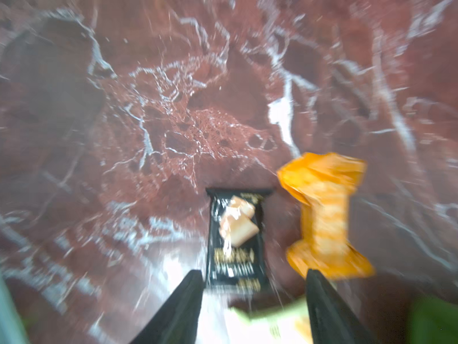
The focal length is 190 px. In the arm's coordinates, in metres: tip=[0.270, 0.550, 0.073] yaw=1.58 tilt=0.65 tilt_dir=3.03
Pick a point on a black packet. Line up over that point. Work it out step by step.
Black packet: pixel (236, 234)
Where the gripper would land: (248, 255)
Error right in the image ≈ -0.009 m
Error up in the image ≈ 0.014 m
Image right, in the arm's axes = (cos(yaw), sin(yaw)) = (cos(1.58), sin(1.58)) = (-0.009, 1.000)
Image up, in the arm's axes = (-sin(yaw), cos(yaw)) = (-1.000, -0.009)
Move = error right × image right + error up × image up = -0.009 × (-0.009, 1.000) + 0.014 × (-1.000, -0.009) = (-0.014, -0.009) m
Goal = tip + move = (0.270, 0.550) + (-0.014, -0.009) = (0.256, 0.541) m
Length of the move = √((-0.014)² + (-0.009)²) = 0.017 m
Lined up to begin with (within 0.02 m)? 0.017 < 0.02, so yes
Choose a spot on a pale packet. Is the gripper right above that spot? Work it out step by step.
Pale packet: pixel (269, 319)
Where the gripper would land: (248, 255)
Error right in the image ≈ 0.016 m
Error up in the image ≈ -0.040 m
Image right, in the arm's axes = (cos(yaw), sin(yaw)) = (cos(1.58), sin(1.58)) = (-0.009, 1.000)
Image up, in the arm's axes = (-sin(yaw), cos(yaw)) = (-1.000, -0.009)
Move = error right × image right + error up × image up = 0.016 × (-0.009, 1.000) + (-0.040) × (-1.000, -0.009) = (0.040, 0.016) m
Goal = tip + move = (0.270, 0.550) + (0.040, 0.016) = (0.310, 0.566) m
Length of the move = √(0.040² + 0.016²) = 0.043 m
Lined up (within 0.02 m)? 0.043 ≥ 0.02, so no
